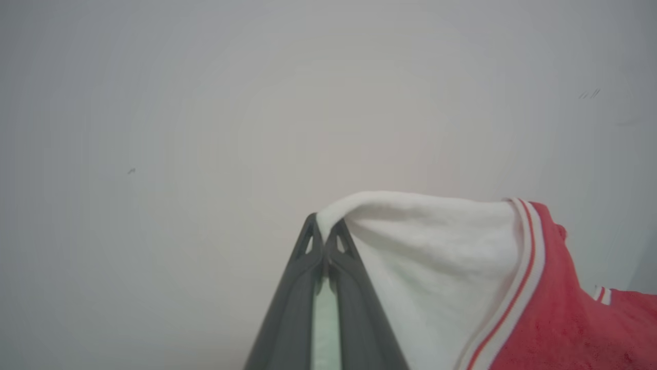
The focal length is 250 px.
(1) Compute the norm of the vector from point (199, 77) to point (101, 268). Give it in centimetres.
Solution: Around 24.2 cm, point to point.
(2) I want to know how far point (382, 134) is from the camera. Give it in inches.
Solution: The camera is 11.4 in from point (382, 134).
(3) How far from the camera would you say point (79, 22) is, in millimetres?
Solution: It's roughly 253 mm from the lens.
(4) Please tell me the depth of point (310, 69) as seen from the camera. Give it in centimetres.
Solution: Looks like 28.6 cm.
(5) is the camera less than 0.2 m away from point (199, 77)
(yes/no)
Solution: no
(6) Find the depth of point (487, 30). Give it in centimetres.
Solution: Approximately 29.6 cm.
